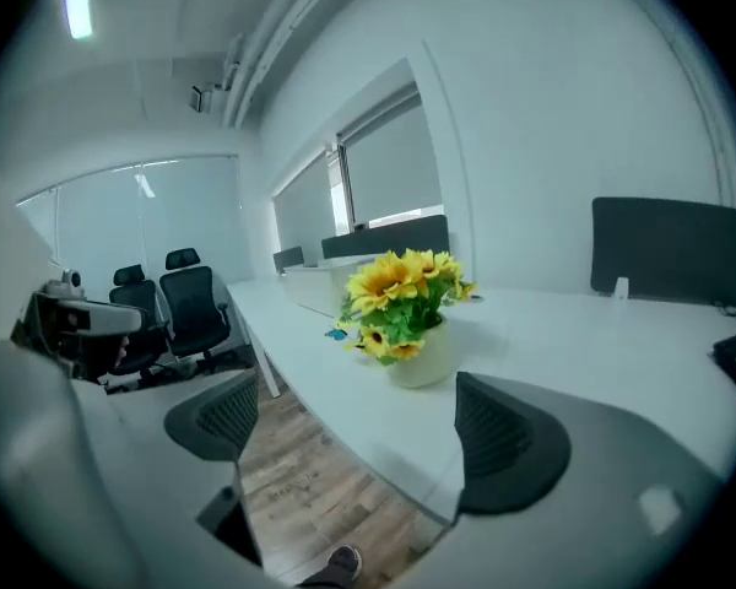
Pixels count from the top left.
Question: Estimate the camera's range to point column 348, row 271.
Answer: I'd estimate 47.2 centimeters.

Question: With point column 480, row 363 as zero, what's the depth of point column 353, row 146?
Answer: Point column 353, row 146 is 78.3 centimeters farther back.

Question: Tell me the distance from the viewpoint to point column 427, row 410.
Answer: 18.7 centimeters.

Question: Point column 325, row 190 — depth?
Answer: It's roughly 125.3 centimeters from the lens.

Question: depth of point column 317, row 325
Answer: Maybe 45.7 centimeters.

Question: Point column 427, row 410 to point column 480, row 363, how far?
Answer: About 11.1 centimeters, straight-line.

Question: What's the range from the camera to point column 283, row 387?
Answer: It's 123.2 centimeters away.

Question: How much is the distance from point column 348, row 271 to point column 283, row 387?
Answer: I'd say 121.0 centimeters.

